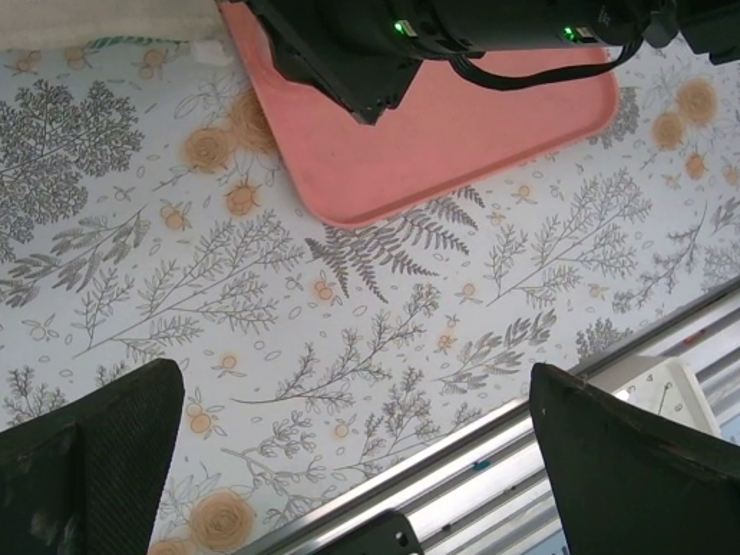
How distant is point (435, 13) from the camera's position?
179 millimetres

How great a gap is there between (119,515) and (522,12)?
0.16 m

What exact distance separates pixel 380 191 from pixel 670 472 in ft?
1.08

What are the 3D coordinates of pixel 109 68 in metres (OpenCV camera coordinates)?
(-0.166, -0.134, 0.356)

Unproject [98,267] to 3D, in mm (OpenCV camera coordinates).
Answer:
(-170, -6, 344)

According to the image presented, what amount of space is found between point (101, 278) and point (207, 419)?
0.365 ft

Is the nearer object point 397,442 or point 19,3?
point 19,3

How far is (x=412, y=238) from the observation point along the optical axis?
0.40 metres

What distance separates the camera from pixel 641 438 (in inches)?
3.61

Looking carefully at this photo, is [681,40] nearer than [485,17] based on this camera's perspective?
No

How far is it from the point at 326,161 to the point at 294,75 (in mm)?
85

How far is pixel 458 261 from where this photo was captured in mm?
413

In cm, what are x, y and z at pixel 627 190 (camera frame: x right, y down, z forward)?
(20.6, -7.0, 45.9)

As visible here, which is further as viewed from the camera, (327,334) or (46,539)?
(327,334)

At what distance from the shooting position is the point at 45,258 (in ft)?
1.10

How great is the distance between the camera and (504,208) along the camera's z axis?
0.43m

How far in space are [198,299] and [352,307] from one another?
0.10m

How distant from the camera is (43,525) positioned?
81mm

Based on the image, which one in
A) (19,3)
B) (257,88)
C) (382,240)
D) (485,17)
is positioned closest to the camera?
(485,17)

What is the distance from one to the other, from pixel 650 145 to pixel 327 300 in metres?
0.30

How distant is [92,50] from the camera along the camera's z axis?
0.35 metres

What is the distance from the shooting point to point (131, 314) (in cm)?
34.7

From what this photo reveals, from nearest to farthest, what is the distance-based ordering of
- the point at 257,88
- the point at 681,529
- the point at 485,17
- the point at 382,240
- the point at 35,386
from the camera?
the point at 681,529 → the point at 485,17 → the point at 35,386 → the point at 257,88 → the point at 382,240
